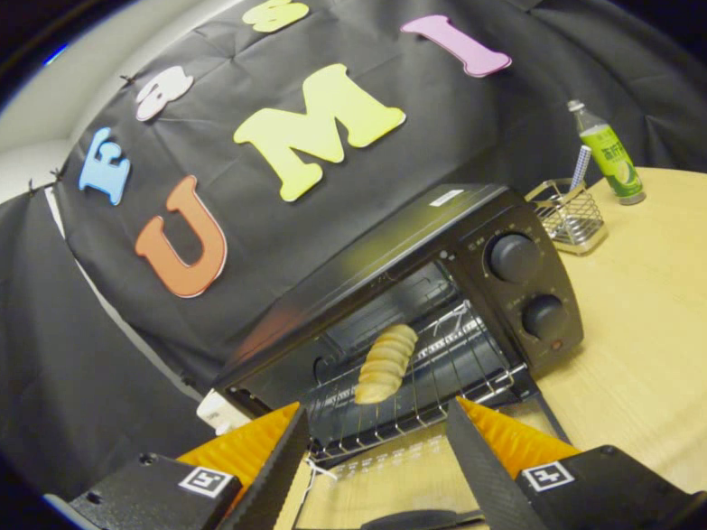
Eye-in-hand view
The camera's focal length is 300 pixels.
Question: What depth would a depth sensor at the camera report for the toaster oven at (423, 295)? Use mm. Roughly is fine.
Answer: 408 mm.

Question: What depth would a depth sensor at the camera report for point (498, 397)? Use mm. Roughly is fine.
Answer: 201 mm.

Question: What depth would a depth sensor at the camera report for point (367, 107)? Use mm. Roughly is fine.
Answer: 608 mm.

Question: What depth would a depth sensor at the camera report for point (596, 156)? Use mm. Roughly is fine.
Answer: 295 mm.

Question: What depth would a depth sensor at the camera report for point (413, 420)? Use mm. Roughly is fine.
Answer: 223 mm.

Question: What depth would a depth sensor at the camera report for point (142, 285)? Use mm. Roughly is fine.
Answer: 750 mm.

